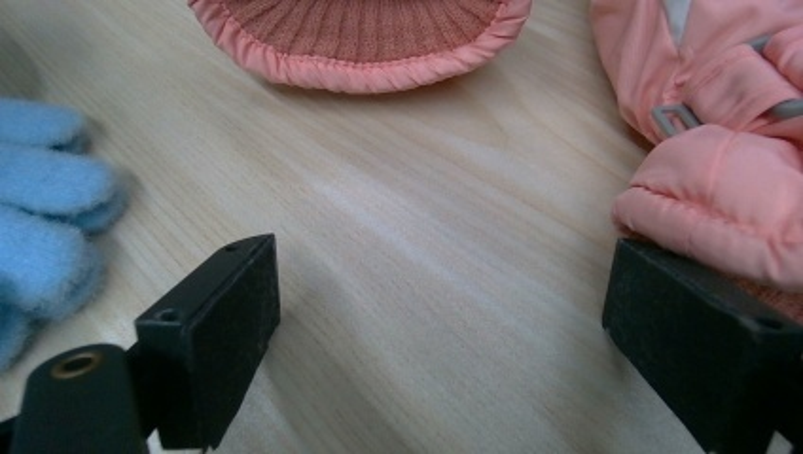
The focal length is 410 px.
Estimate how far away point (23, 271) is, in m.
0.096
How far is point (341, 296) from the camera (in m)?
0.106
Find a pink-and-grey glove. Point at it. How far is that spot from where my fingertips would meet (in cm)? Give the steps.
Where the fingertips would meet: at (433, 258), depth ≈ 11.2 cm
Pink-and-grey glove: at (370, 36), depth ≈ 12.2 cm
Ahead = object depth - fingertip depth = 12.2 - 11.2 = 1.0 cm
Right of the fingertips ≈ -1.8 cm
Down from the fingertips ≈ -6.5 cm
Total distance = √(ahead² + right² + down²) = √(1.0² + (-1.8)² + (-6.5)²) = 6.8 cm
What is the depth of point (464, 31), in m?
0.119
